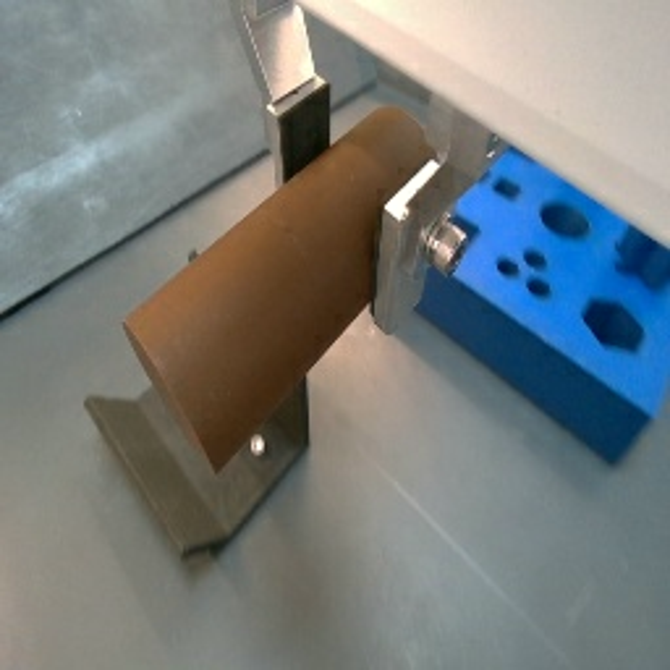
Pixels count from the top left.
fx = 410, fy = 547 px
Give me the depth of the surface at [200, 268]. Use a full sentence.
Looking through the camera, the surface at [200, 268] is about 10.8 centimeters away.

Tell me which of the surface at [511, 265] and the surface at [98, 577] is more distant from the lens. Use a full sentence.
From the camera's viewpoint, the farther of the surface at [511, 265] and the surface at [98, 577] is the surface at [511, 265].

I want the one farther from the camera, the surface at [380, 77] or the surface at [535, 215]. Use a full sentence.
Of the surface at [380, 77] and the surface at [535, 215], the camera is farther from the surface at [380, 77].

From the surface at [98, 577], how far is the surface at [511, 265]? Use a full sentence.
The surface at [98, 577] and the surface at [511, 265] sit about 35.1 centimeters from each other.

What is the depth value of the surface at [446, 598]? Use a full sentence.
The depth of the surface at [446, 598] is 25.3 centimeters.

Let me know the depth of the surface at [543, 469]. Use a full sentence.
Relative to the camera, the surface at [543, 469] sits at a depth of 29.8 centimeters.

